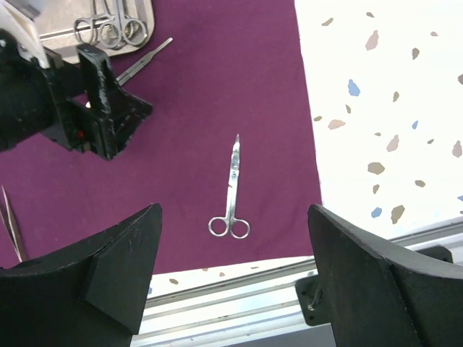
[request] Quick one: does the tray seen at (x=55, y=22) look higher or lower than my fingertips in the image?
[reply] higher
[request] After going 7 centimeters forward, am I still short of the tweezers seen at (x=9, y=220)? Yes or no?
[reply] yes
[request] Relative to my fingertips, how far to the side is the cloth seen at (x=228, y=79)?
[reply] 0.9 centimeters to the left
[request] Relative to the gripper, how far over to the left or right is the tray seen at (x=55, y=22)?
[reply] 21.1 centimeters to the left
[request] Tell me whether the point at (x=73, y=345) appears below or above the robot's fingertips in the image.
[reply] below
